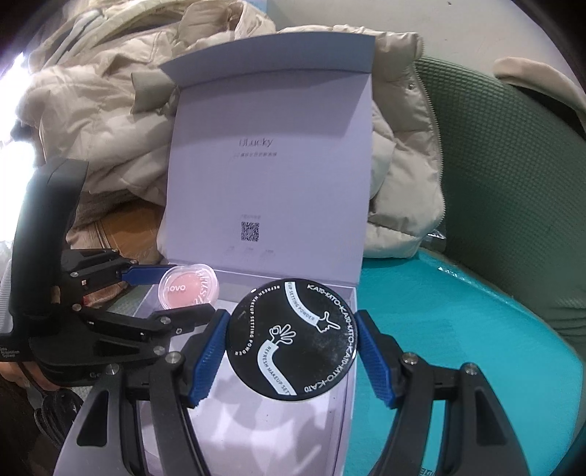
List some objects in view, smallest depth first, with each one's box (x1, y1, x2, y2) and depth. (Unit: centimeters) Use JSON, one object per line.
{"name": "white cardboard gift box", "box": [158, 32, 374, 476], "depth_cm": 20.3}
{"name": "brown cardboard box", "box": [67, 200, 164, 306], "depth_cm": 28.7}

